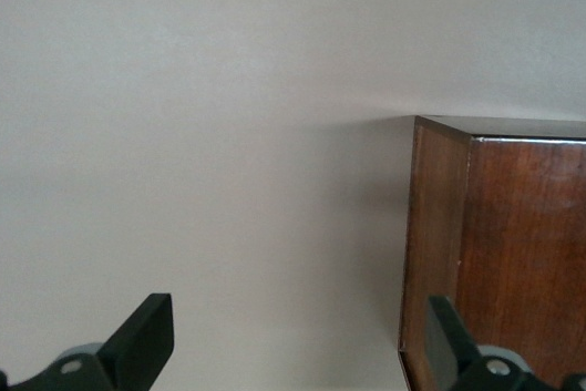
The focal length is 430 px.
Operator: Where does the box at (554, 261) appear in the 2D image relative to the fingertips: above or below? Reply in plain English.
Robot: The box at (554, 261) appears above the fingertips in the 2D image.
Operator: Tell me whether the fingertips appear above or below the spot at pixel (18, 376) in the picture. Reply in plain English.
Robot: The fingertips appear above the spot at pixel (18, 376) in the picture.
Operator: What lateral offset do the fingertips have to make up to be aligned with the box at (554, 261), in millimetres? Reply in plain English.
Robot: To line the gripper up with the box at (554, 261), it needs to move 214 millimetres right.
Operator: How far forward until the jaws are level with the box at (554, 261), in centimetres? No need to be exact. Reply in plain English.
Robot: In the pointing direction, the distance still to close between the jaws and the box at (554, 261) is 21 centimetres.
